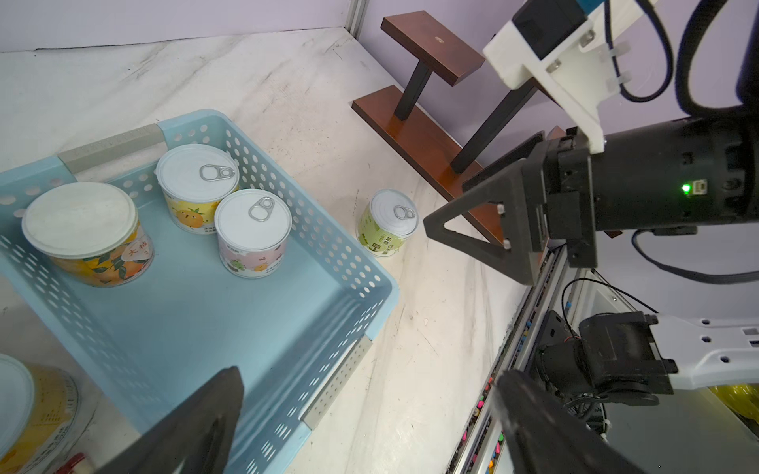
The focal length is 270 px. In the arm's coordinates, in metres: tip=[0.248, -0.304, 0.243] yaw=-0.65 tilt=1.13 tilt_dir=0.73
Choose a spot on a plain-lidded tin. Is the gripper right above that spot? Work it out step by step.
Plain-lidded tin: at (388, 222)
Spot straight below the gripper: (307, 413)
Offset right in the picture ≈ 0.083 m
Offset up in the picture ≈ 0.205 m
Picture right, in the arm's axes = (cos(yaw), sin(yaw)) = (cos(-0.65), sin(-0.65)) = (0.796, -0.605)
Picture up, in the arm's axes = (-sin(yaw), cos(yaw)) = (0.605, 0.796)
Move = offset right × picture right + offset up × picture up = 0.083 × (0.796, -0.605) + 0.205 × (0.605, 0.796) = (0.190, 0.113) m
Target = tip + move = (0.248, -0.304) + (0.190, 0.113) = (0.438, -0.191) m
Length of the move = √(0.190² + 0.113²) = 0.221 m
Lined up (within 0.02 m)? 0.221 ≥ 0.02, so no
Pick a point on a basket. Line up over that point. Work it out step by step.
Basket: at (151, 334)
Spot straight below the gripper: (307, 413)
Offset right in the picture ≈ -0.143 m
Offset up in the picture ≈ 0.061 m
Picture right, in the arm's axes = (cos(yaw), sin(yaw)) = (cos(-0.65), sin(-0.65)) = (0.796, -0.605)
Picture up, in the arm's axes = (-sin(yaw), cos(yaw)) = (0.605, 0.796)
Move = offset right × picture right + offset up × picture up = -0.143 × (0.796, -0.605) + 0.061 × (0.605, 0.796) = (-0.077, 0.135) m
Target = tip + move = (0.248, -0.304) + (-0.077, 0.135) = (0.171, -0.169) m
Length of the move = √((-0.077)² + 0.135²) = 0.155 m
Already lined up (within 0.02 m)? 0.155 ≥ 0.02, so no
